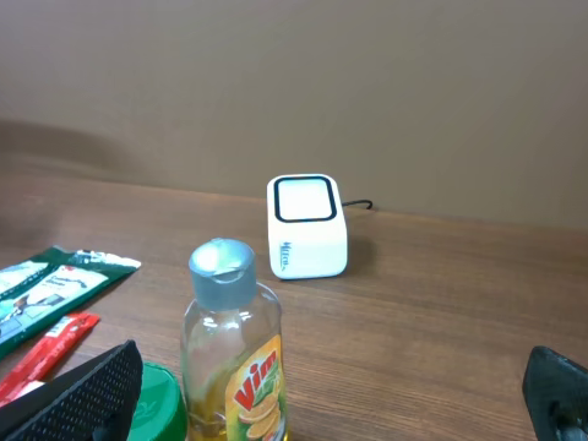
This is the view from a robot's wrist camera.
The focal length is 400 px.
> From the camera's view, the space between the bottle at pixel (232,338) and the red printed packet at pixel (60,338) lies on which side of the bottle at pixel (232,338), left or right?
left
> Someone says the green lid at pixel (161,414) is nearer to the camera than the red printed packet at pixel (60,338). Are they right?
yes
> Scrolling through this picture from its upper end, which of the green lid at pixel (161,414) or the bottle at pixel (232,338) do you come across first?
the bottle
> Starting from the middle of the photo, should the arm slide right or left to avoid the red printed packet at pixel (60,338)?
right
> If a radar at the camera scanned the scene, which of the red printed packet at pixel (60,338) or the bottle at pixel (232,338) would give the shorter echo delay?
the bottle
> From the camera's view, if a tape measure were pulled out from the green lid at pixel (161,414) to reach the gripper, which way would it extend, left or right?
right
